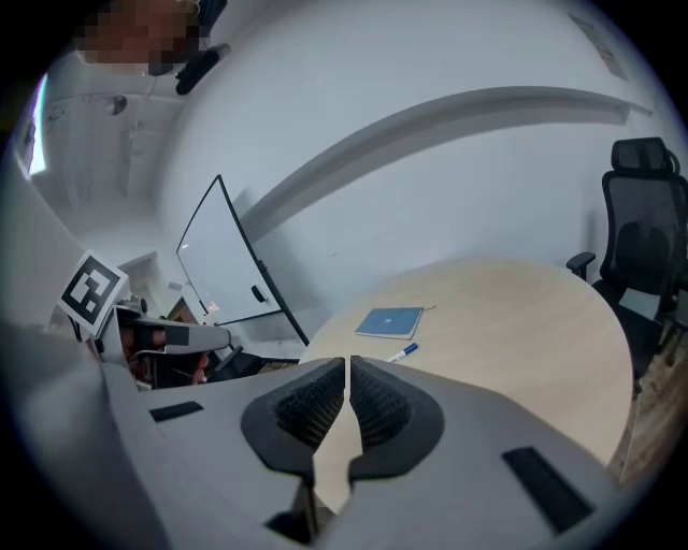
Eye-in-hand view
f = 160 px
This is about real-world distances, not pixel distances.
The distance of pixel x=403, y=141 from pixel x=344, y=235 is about 63.6 cm.
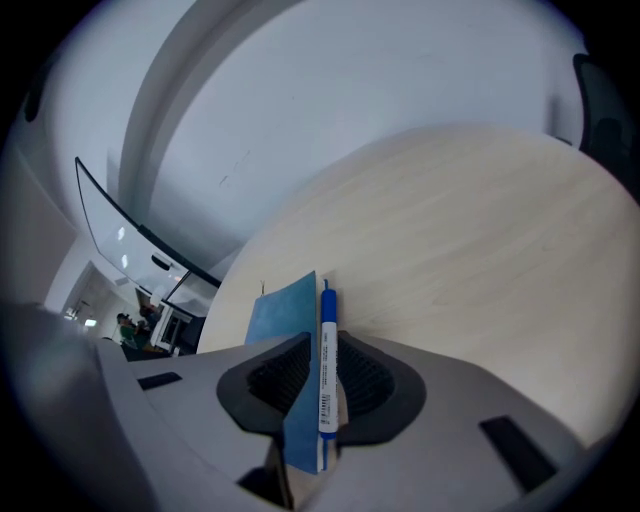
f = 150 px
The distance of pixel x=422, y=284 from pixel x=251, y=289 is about 32.6 cm.
